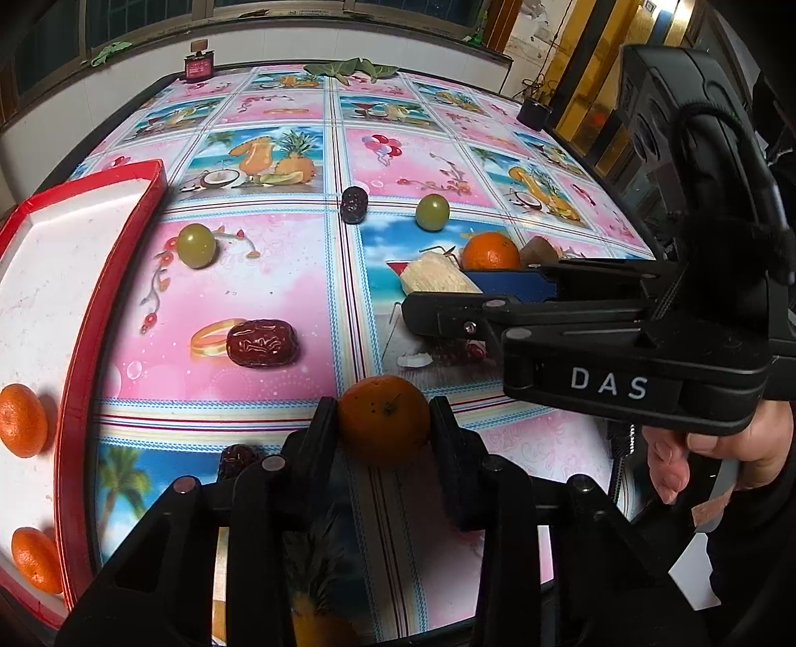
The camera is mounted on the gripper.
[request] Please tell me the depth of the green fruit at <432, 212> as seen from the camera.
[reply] Approximately 191 millimeters
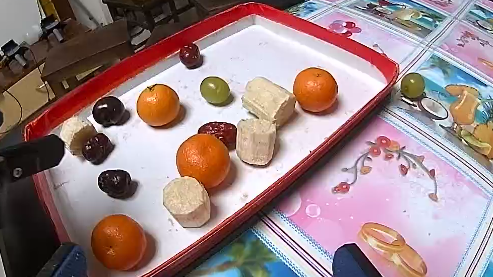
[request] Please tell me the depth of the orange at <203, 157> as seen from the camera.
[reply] Approximately 196 millimeters
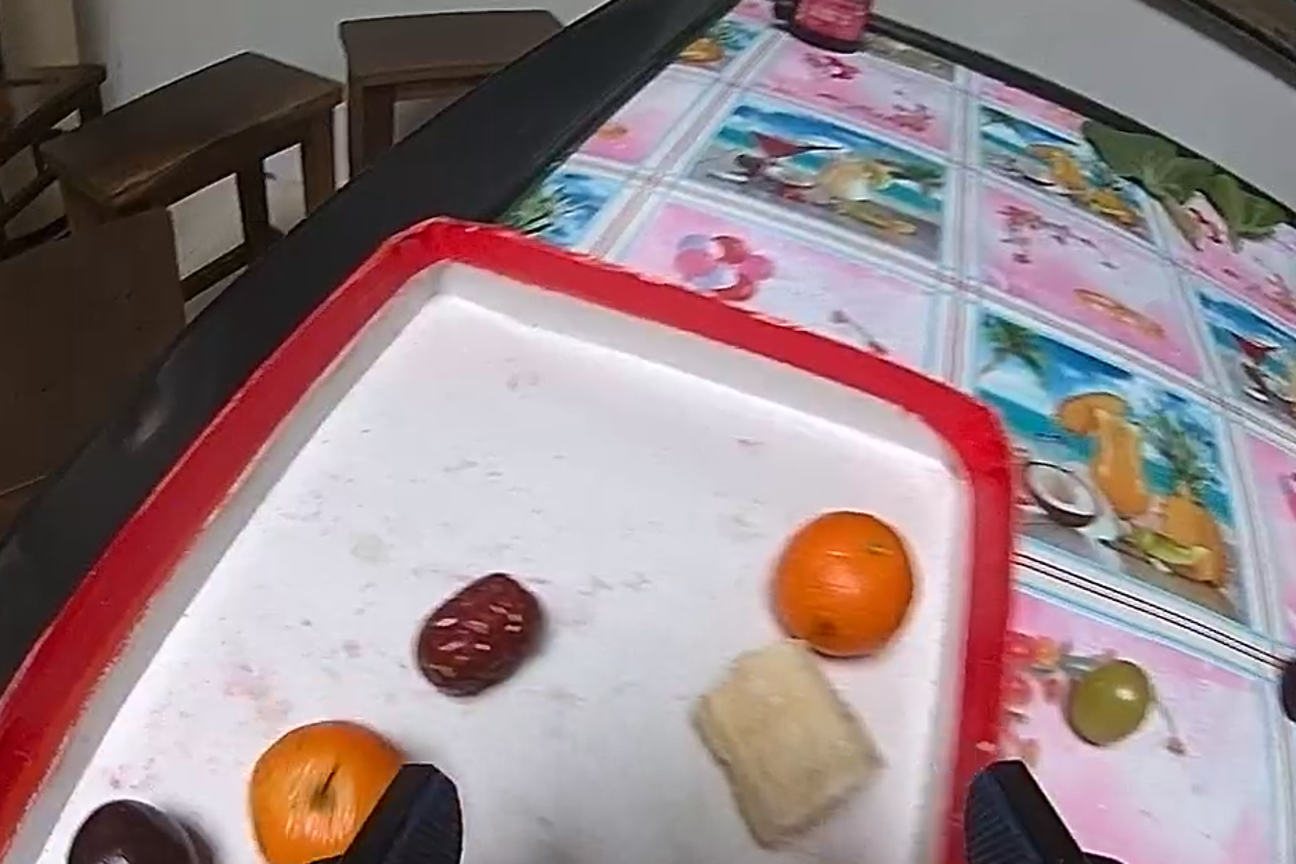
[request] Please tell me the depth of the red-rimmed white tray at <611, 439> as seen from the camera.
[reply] Approximately 253 millimeters
